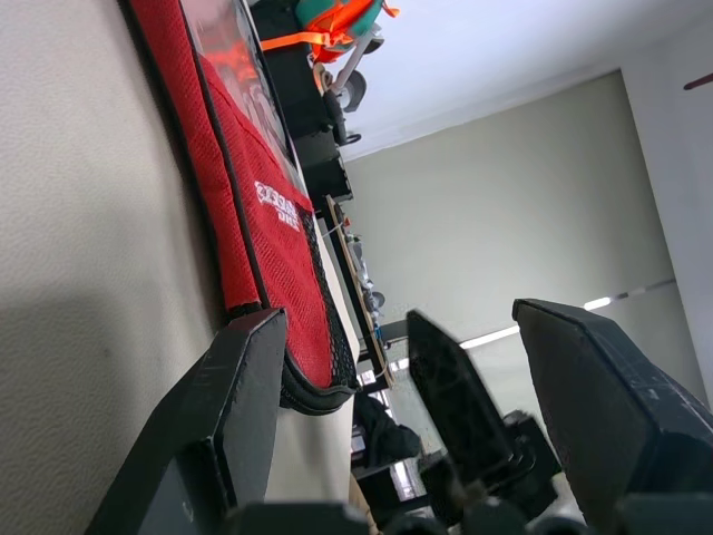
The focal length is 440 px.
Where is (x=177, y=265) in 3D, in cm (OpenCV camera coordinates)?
(-4.8, -0.1, 11.7)

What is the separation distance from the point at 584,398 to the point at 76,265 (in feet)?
0.307

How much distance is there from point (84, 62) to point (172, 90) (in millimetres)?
35

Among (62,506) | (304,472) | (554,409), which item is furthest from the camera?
(304,472)

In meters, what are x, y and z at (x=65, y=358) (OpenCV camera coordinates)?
(-0.047, 0.014, 0.069)

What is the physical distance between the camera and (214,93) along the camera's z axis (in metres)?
0.152

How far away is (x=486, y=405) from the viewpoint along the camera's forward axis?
0.176 metres

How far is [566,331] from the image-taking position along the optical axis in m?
0.082

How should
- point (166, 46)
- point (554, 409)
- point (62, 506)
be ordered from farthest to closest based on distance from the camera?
point (166, 46) > point (554, 409) > point (62, 506)

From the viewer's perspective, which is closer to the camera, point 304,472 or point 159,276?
point 159,276

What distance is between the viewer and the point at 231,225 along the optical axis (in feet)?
0.439

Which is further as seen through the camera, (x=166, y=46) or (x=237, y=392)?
(x=166, y=46)

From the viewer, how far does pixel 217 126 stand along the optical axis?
143 millimetres

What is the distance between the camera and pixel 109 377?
77mm

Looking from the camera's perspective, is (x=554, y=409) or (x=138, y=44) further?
(x=138, y=44)

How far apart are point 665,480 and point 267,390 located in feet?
0.223

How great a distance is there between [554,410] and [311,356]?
8.1 centimetres

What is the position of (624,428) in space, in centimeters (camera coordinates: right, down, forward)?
(4.0, 2.4, 6.5)

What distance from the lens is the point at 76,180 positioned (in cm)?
8.8

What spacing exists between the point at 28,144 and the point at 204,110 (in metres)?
0.069

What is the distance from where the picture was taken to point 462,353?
182 millimetres

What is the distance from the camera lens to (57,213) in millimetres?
79

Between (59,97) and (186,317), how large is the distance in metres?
0.057
